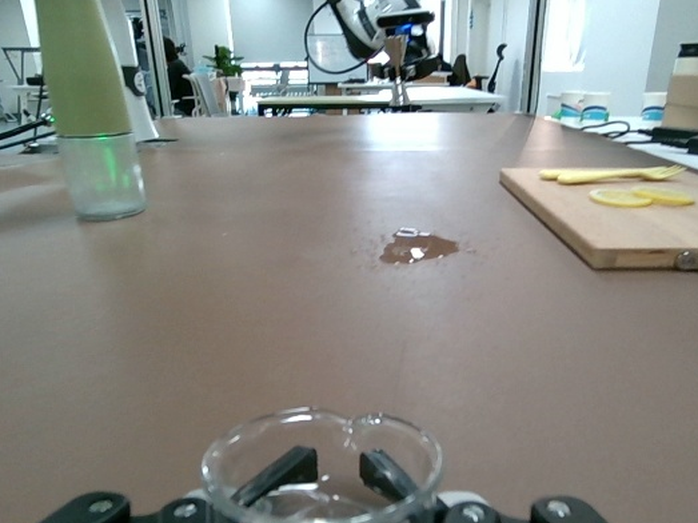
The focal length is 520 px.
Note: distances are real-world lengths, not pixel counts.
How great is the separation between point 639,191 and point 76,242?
548mm

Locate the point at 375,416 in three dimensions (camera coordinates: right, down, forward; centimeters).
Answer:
(1.1, 6.5, 21.5)

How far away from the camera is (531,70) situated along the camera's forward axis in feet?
5.273

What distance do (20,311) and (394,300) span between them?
0.240m

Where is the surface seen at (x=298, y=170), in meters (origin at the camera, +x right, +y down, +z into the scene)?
(-0.075, -0.136, 0.780)

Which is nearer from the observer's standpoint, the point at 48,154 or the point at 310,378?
the point at 310,378

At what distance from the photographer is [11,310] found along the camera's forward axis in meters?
0.341

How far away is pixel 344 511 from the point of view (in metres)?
0.146

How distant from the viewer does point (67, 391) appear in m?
0.251

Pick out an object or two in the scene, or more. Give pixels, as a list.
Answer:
- glass [322,488]

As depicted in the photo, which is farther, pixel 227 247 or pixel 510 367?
pixel 227 247

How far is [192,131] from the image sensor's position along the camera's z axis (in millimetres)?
1311

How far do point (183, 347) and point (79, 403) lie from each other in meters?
0.060

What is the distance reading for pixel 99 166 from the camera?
528 millimetres

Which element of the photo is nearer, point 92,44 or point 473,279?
point 473,279

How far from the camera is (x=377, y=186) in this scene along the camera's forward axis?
66.8cm

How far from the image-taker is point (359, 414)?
8.88 inches

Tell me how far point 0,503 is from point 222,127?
1279 mm
